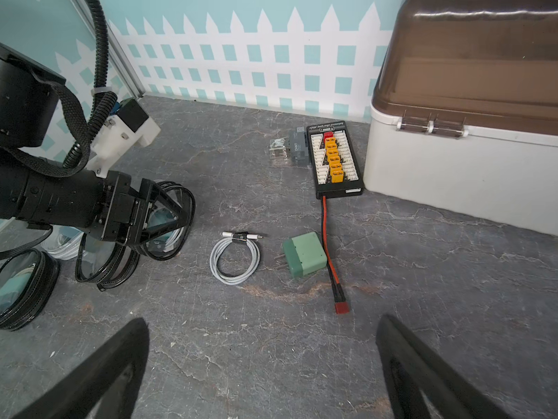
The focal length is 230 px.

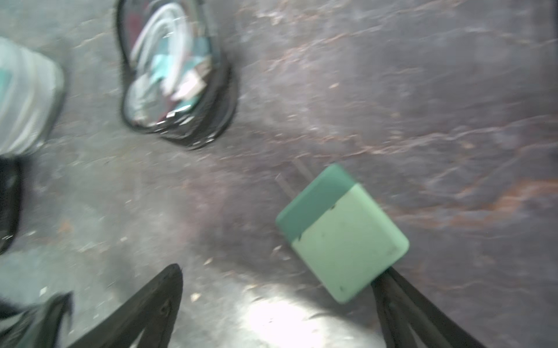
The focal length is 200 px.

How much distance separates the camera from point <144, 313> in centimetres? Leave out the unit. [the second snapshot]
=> 6.7
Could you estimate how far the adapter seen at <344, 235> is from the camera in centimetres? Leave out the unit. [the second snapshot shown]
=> 8.5
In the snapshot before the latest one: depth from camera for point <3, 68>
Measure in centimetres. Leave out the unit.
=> 14.0
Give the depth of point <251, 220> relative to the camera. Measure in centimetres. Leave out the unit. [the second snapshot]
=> 12.7
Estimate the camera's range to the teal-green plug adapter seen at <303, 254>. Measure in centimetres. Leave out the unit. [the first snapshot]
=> 29.1
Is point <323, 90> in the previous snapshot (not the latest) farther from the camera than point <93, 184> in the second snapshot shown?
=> Yes.
